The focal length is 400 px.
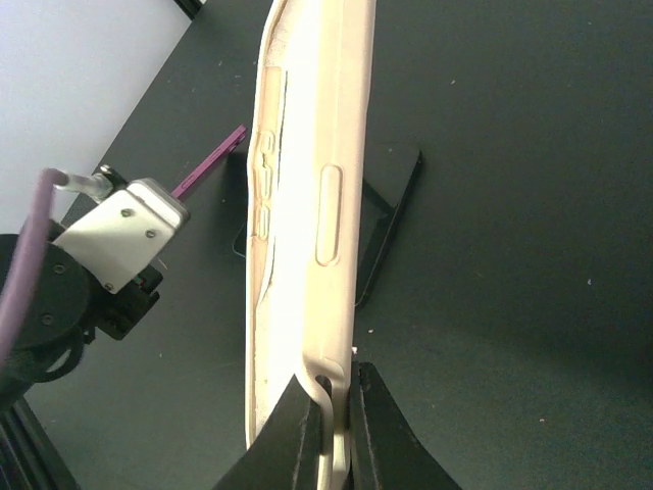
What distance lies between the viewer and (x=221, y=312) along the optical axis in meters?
0.372

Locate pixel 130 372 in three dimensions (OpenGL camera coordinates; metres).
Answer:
(-0.196, -0.128, -0.404)

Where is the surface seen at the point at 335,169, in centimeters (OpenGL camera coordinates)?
(0.2, 1.4, -7.3)

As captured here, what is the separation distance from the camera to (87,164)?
2.380 ft

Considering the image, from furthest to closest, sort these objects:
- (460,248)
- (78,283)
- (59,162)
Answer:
(59,162), (460,248), (78,283)

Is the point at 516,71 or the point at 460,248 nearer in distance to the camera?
the point at 460,248

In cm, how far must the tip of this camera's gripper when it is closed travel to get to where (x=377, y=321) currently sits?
19.6

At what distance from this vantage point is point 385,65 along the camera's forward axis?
0.402 meters

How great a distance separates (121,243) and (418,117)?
0.258 m

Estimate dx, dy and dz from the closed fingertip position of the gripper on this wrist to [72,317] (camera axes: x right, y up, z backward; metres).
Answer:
(-0.123, -0.001, -0.094)

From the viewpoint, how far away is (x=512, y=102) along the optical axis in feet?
1.006

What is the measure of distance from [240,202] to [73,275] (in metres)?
0.239

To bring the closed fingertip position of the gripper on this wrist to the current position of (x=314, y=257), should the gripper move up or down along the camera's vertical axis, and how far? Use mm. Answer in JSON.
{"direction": "up", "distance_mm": 31}

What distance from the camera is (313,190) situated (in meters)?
0.073

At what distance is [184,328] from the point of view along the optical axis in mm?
390

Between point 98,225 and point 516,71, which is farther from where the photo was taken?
point 516,71

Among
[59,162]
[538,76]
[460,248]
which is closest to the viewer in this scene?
[460,248]

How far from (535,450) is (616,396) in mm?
49

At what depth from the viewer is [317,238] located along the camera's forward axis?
0.073m

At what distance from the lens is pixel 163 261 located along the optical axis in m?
0.454

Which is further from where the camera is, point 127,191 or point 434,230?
point 434,230

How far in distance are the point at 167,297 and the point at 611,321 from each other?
383 millimetres

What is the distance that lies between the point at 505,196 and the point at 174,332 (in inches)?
12.61

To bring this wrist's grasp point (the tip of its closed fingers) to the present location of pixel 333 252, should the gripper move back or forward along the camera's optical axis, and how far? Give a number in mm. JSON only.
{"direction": "back", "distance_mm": 22}

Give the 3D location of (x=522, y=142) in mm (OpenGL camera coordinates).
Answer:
(145, 75, -288)

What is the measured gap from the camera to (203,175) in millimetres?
452

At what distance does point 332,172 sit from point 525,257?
0.726 ft
